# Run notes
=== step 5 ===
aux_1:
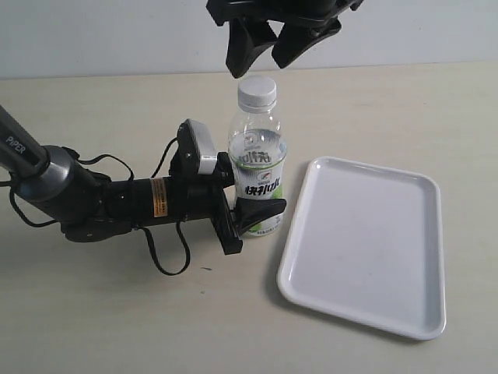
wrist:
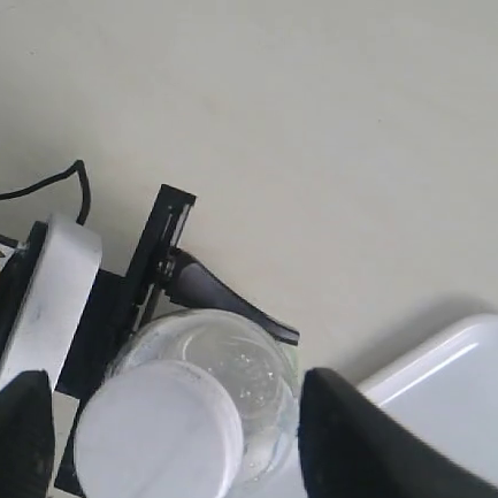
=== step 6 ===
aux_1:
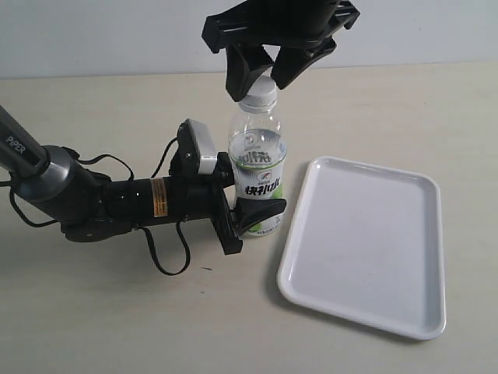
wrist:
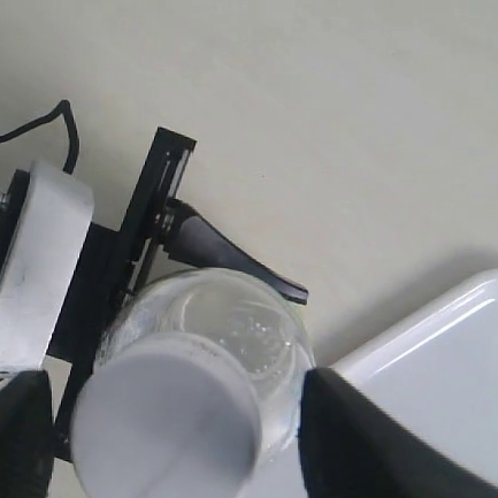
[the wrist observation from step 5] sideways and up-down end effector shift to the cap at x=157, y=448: Left 5 mm / down 15 mm.
